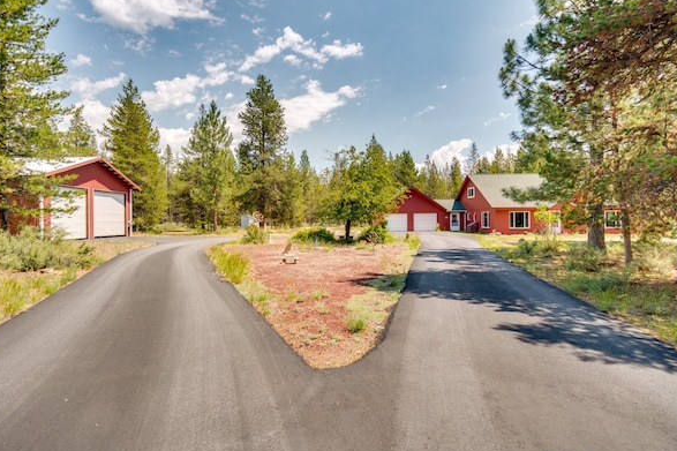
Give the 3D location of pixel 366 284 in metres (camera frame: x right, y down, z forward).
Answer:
(0.84, 1.81, 9.85)

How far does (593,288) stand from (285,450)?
9299 millimetres

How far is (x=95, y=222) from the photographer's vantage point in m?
21.5

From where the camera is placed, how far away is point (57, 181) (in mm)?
12682

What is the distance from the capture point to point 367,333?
18.7 ft

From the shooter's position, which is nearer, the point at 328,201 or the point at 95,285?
the point at 95,285

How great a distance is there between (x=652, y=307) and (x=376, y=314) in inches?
229

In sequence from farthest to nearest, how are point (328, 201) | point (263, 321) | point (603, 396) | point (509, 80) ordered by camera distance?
point (328, 201), point (509, 80), point (263, 321), point (603, 396)

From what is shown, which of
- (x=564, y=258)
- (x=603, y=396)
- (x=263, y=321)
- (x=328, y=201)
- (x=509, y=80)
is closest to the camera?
(x=603, y=396)

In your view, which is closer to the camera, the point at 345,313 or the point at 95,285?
the point at 345,313

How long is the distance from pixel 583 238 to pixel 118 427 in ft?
103

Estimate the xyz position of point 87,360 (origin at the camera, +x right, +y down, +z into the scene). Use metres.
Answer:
(-3.62, 1.94, 4.58)

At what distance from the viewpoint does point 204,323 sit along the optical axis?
6.15 metres

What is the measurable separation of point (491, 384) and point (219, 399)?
3256mm

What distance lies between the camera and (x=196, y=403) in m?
3.58

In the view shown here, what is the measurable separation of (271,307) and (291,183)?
95.5ft

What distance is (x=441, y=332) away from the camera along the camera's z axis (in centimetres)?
576

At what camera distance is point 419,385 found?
12.9ft

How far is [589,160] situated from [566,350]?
31.4 ft

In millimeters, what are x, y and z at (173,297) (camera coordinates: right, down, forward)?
(-4136, 1790, 7983)

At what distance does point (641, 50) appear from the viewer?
7.71m

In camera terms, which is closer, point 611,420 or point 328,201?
point 611,420

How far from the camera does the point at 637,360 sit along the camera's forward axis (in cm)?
462
